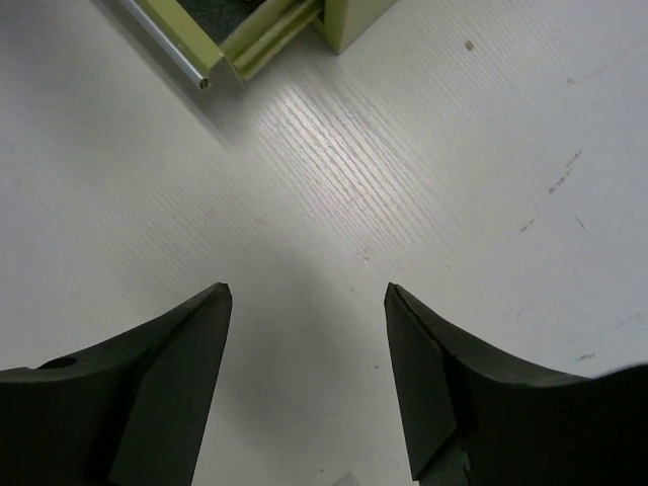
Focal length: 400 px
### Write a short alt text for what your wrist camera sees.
Two dark gripper fingers point over a scuffed, pale surface, with part of a yellow-green object at the top edge.

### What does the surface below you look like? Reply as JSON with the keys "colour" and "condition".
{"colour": "pale grey-white", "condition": "scuffed and marked"}

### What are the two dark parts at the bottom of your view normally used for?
They are gripper fingers, used for grasping and holding objects.

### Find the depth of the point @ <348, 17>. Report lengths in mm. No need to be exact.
212 millimetres

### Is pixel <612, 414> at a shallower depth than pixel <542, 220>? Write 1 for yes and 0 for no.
1

